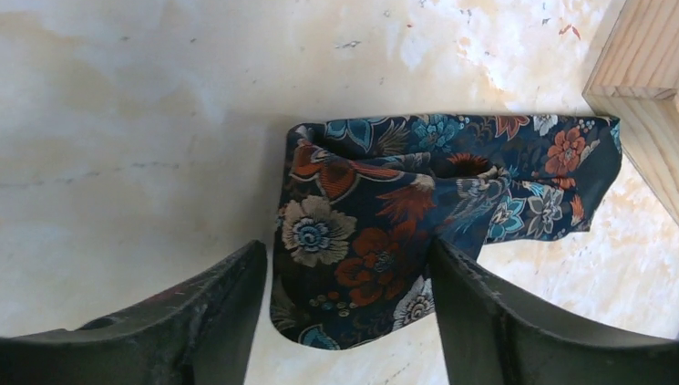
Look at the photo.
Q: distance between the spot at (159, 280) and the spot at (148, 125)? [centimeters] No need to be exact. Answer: ~5 cm
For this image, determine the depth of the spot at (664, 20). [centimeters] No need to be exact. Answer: ~21 cm
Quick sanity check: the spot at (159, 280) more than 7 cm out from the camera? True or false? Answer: true
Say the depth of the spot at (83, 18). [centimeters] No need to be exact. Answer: ~11 cm
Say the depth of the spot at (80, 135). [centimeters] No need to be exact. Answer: ~12 cm
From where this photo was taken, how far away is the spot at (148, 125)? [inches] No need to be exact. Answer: ~5 in
